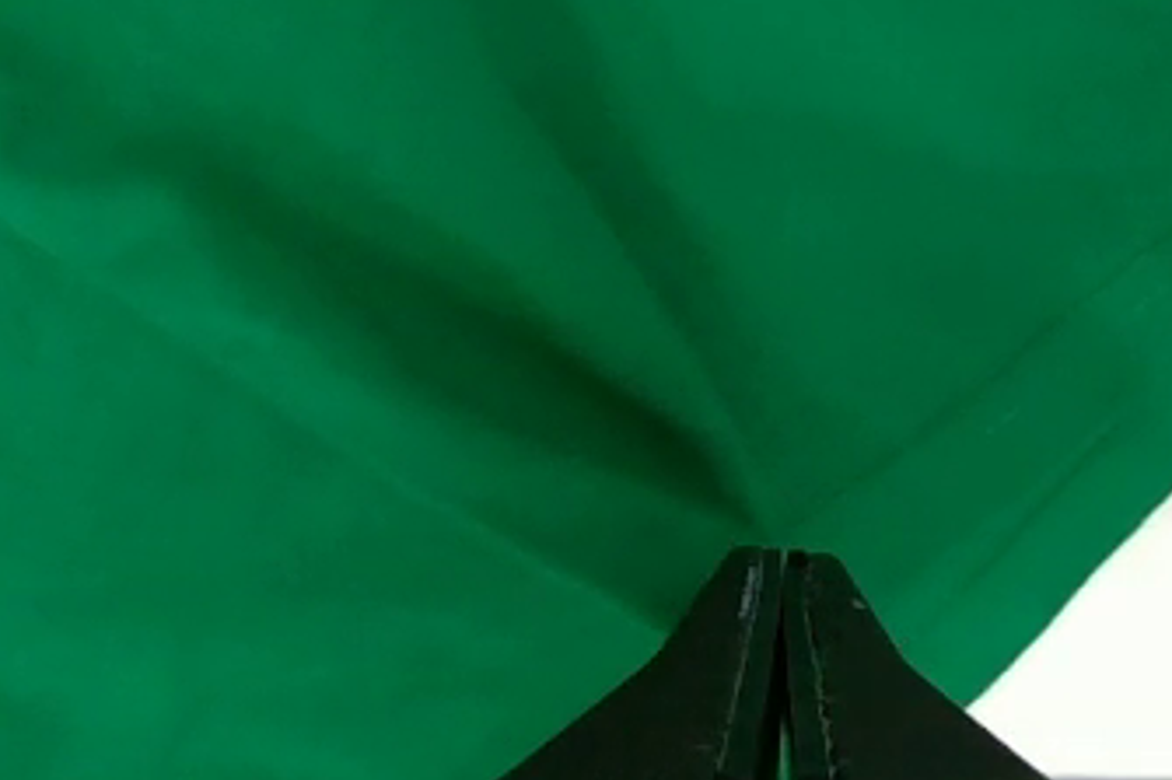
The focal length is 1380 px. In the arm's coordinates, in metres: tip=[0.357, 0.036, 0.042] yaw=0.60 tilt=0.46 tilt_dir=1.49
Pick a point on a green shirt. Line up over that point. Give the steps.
Green shirt: at (372, 82)
Where the gripper would land: (694, 405)
Offset right in the picture ≈ -0.034 m
Offset up in the picture ≈ 0.048 m
Picture right, in the arm's axes = (cos(yaw), sin(yaw)) = (cos(0.60), sin(0.60)) = (0.825, 0.565)
Picture up, in the arm's axes = (-sin(yaw), cos(yaw)) = (-0.565, 0.825)
Move = offset right × picture right + offset up × picture up = -0.034 × (0.825, 0.565) + 0.048 × (-0.565, 0.825) = (-0.055, 0.020) m
Target = tip + move = (0.357, 0.036) + (-0.055, 0.020) = (0.302, 0.056) m
Distance to move = √((-0.055)² + 0.020²) = 0.059 m
Lined up before the move (within 0.02 m)? 0.059 ≥ 0.02, so no
